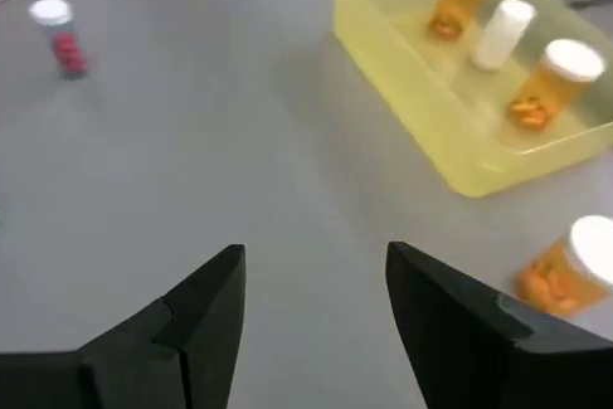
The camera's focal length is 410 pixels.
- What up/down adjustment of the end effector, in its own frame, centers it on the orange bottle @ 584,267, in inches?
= down 2.4
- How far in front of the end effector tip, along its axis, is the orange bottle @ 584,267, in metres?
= 0.099
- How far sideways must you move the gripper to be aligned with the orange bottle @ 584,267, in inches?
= right 6.1
